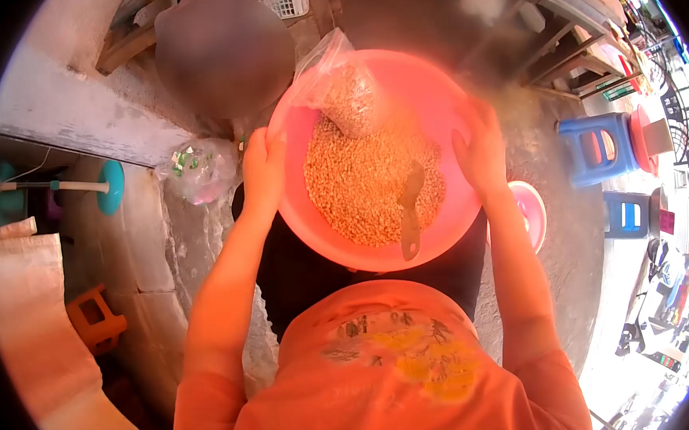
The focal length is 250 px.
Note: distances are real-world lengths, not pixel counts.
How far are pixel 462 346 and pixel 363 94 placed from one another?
331 millimetres

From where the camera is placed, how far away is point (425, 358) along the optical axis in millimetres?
193

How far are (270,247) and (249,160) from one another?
0.18m

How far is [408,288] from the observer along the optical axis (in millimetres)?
353

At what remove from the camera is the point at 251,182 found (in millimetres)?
286

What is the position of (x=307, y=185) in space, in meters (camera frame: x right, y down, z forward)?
(-0.061, -0.048, 0.395)

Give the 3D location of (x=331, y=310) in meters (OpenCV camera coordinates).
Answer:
(-0.019, 0.140, 0.341)

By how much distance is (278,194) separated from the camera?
30.4 cm

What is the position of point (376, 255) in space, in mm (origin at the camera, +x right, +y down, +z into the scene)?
(46, 59, 353)

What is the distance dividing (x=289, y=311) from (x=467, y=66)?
3.784 feet

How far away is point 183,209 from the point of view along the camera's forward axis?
77.2 cm

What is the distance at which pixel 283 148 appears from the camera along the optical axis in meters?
0.31

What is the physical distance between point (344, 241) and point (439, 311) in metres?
0.18

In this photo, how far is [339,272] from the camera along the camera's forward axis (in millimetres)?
422

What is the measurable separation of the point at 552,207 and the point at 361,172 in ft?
3.43

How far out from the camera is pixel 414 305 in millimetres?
329

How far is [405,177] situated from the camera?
0.38 meters
